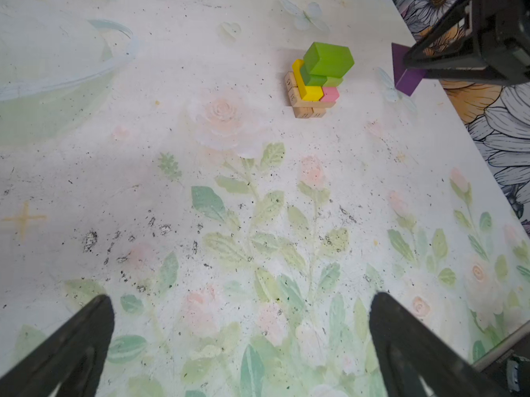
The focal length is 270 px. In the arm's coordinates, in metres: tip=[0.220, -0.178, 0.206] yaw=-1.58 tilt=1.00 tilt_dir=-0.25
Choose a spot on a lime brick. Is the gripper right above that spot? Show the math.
Lime brick: pixel (329, 59)
Going straight down, the gripper lands at: (170, 312)
Gap right in the image ≈ 0.164 m
Gap up in the image ≈ 0.280 m
Image right, in the arm's axes = (cos(yaw), sin(yaw)) = (cos(-1.58), sin(-1.58)) = (-0.009, -1.000)
Image up, in the arm's axes = (-sin(yaw), cos(yaw)) = (1.000, -0.009)
Move = gap right · image right + gap up · image up = 0.164 · (-0.009, -1.000) + 0.280 · (1.000, -0.009) = (0.279, -0.167) m
New position = tip + move = (0.220, -0.178) + (0.279, -0.167) = (0.499, -0.345) m
Length of the move = √(0.279² + (-0.167)²) = 0.325 m
Lined up (within 0.02 m)? 0.325 ≥ 0.02, so no
